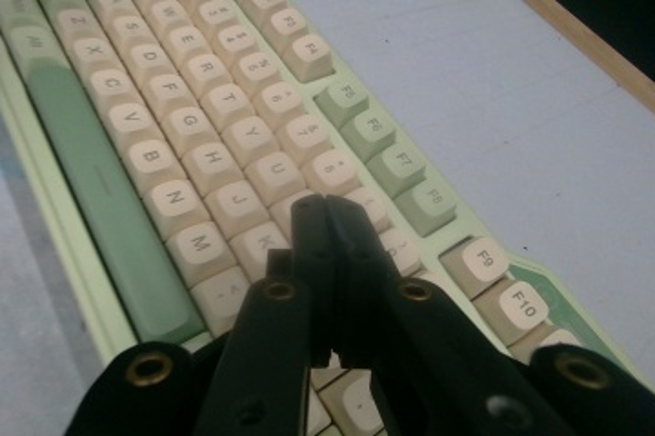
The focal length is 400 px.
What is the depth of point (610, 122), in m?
0.273
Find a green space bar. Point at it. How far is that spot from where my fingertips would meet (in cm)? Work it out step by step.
Where the fingertips would meet: pixel (323, 240), depth: about 11.2 cm
Green space bar: pixel (161, 307), depth: about 11.5 cm
Ahead = object depth - fingertip depth = 11.5 - 11.2 = 0.3 cm
Right of the fingertips: about -4.7 cm
Down from the fingertips: about 2.0 cm
Distance = sqrt(ahead^2 + right^2 + down^2) = sqrt(0.3^2 + (-4.7)^2 + 2.0^2) = 5.1 cm
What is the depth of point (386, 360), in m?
0.073
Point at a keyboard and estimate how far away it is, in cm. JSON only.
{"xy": [190, 111], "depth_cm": 15.1}
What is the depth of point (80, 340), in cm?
13.1
